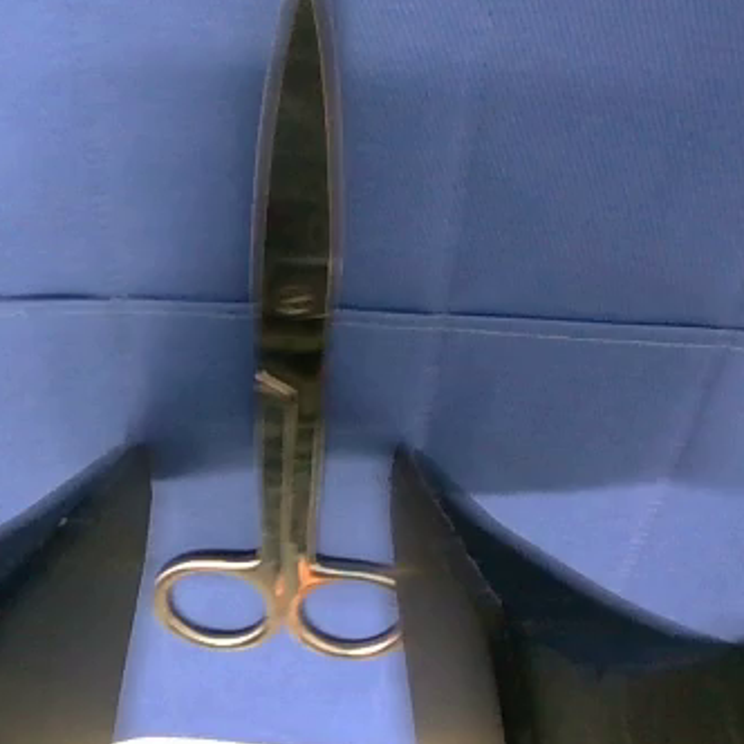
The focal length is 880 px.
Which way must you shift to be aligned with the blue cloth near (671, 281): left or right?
right
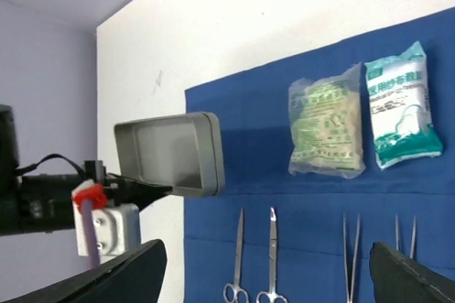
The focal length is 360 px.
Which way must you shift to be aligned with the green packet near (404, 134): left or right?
right
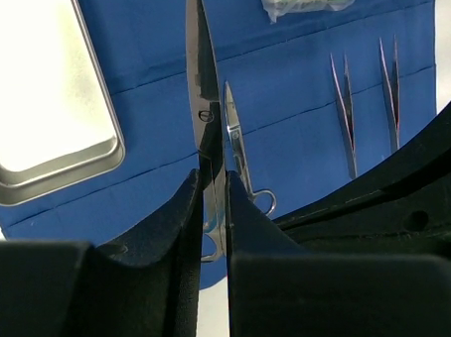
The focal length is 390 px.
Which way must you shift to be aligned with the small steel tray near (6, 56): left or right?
left
